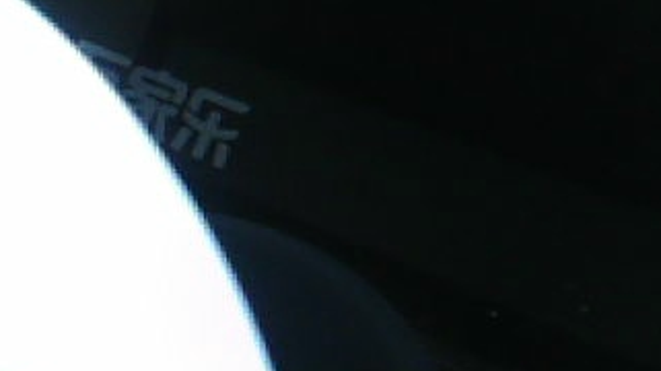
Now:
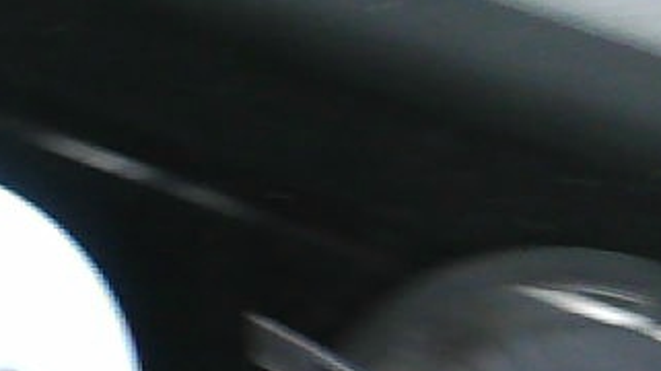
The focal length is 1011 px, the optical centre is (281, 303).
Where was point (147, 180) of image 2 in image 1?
out of view
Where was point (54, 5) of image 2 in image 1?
out of view
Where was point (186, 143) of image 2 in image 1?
out of view
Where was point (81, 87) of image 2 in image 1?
out of view
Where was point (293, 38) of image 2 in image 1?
out of view
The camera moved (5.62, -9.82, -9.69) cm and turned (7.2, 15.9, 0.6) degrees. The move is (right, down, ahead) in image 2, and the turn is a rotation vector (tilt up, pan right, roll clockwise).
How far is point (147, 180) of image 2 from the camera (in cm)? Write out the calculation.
Same point in image 1: out of view, so can't triangulate
Depth by eye ~ 34.2 cm
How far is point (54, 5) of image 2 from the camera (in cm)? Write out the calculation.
Same point in image 1: out of view, so can't triangulate
Depth by eye ~ 36.2 cm
